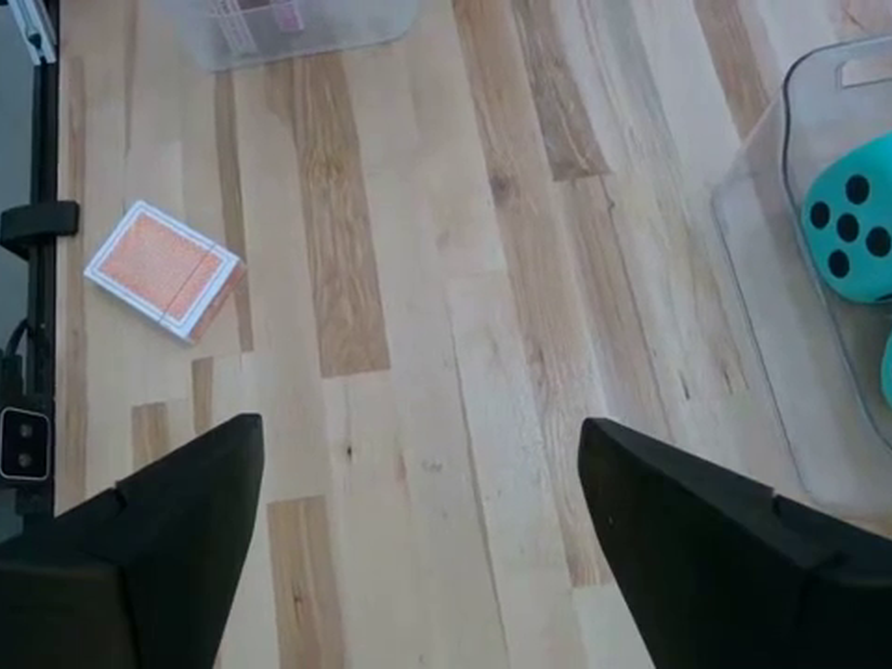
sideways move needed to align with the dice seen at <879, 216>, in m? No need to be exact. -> right 0.27 metres
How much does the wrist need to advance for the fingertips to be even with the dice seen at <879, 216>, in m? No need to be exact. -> 0.23 metres
